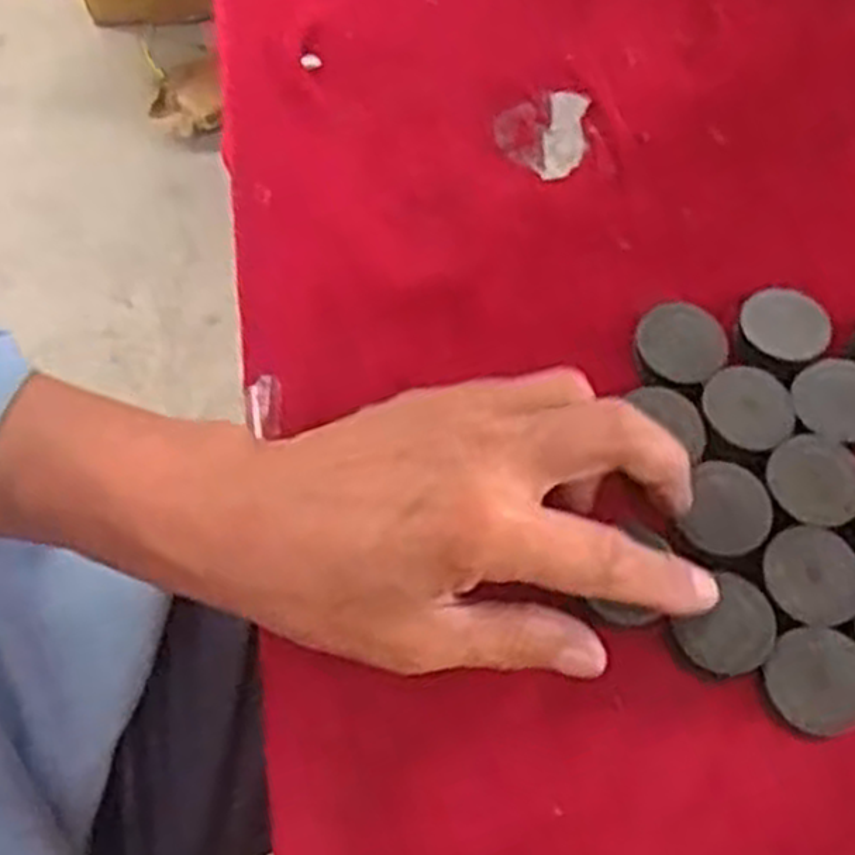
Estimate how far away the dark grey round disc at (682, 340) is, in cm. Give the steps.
Opposite edges: (633, 343), (730, 343)
Physical span: about 3.6 cm
Apparent span = 730 - 633 = 97 px
Focal length: about 1110 px
Distance from the camera = focal length * physical span / apparent span = 1110 * 3.6 / 97 = 41.2 cm
